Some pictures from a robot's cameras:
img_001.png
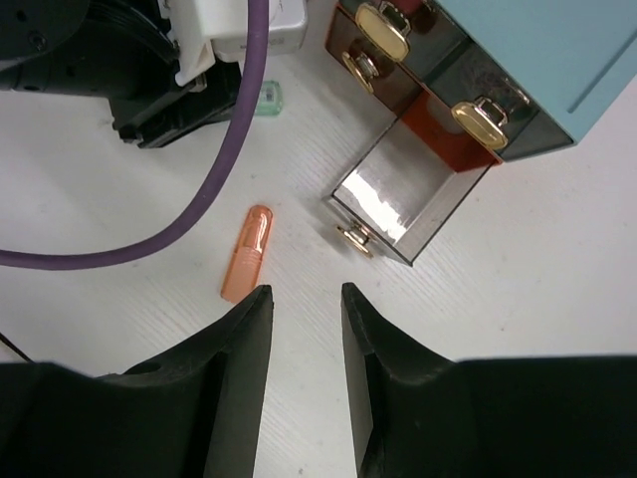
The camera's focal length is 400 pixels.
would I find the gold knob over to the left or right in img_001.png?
Right
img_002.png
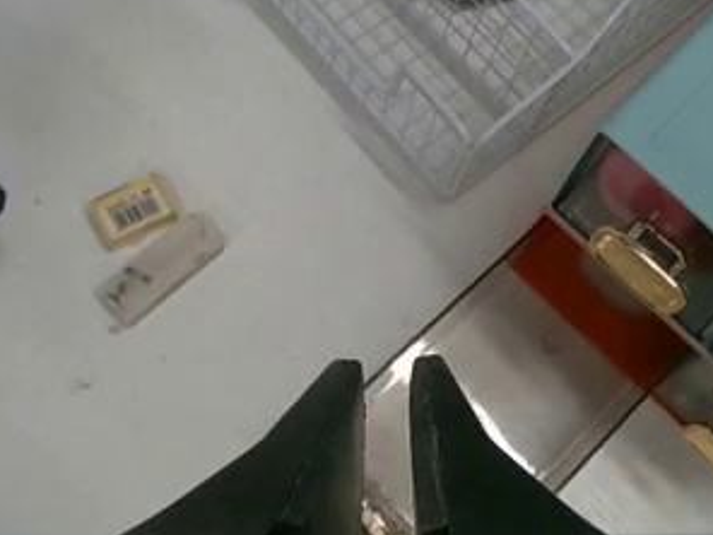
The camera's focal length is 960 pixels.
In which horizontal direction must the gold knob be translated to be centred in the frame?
Left
